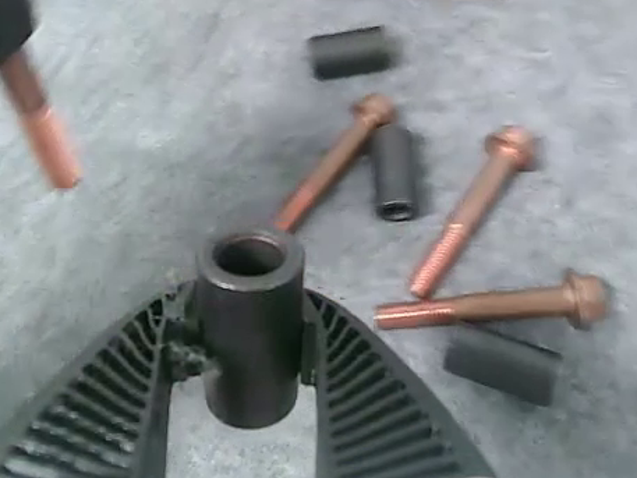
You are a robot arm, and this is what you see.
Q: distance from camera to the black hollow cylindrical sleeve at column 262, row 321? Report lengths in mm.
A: Close to 111mm.
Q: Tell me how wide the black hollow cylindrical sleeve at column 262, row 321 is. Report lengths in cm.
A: 1.9cm
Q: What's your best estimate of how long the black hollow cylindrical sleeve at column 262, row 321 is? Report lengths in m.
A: 0.041m or so.
